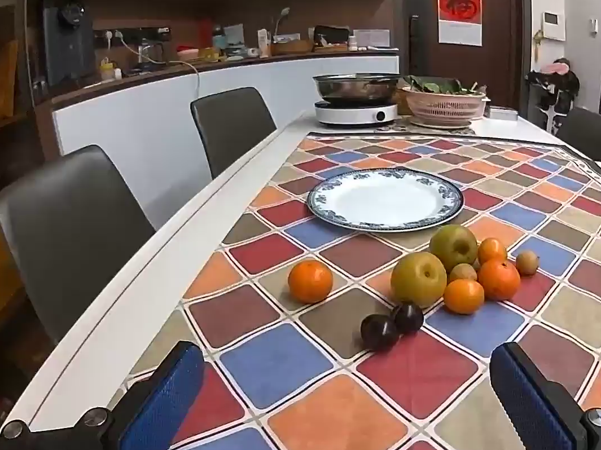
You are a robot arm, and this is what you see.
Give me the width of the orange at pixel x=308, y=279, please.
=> 0.039 meters.
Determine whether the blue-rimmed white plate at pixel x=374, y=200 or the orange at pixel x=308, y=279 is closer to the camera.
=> The orange.
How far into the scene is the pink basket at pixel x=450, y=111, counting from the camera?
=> 0.860 meters.
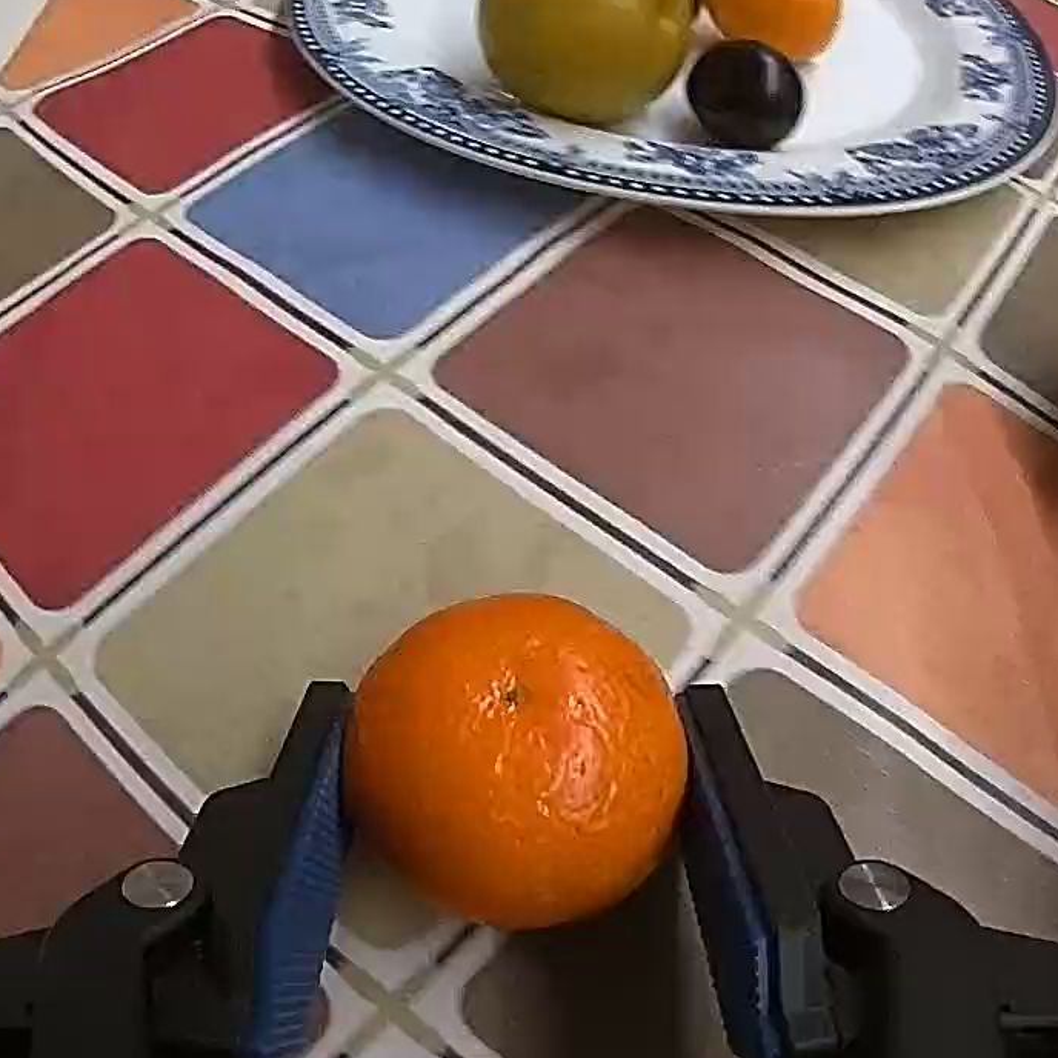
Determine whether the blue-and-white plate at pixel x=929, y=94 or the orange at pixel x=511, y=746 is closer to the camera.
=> The orange.
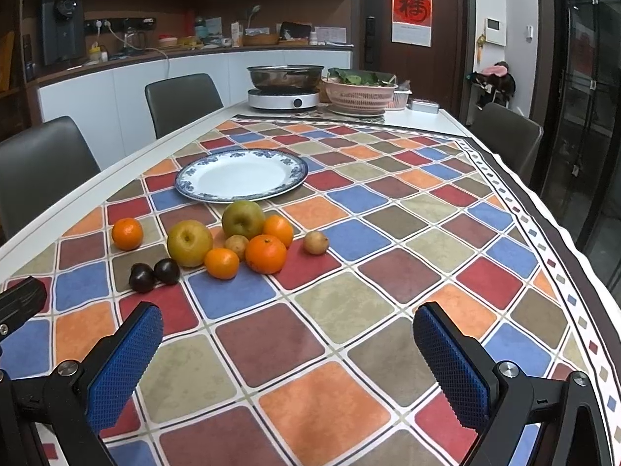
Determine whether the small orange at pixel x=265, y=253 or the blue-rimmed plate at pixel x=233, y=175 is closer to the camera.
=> The small orange.
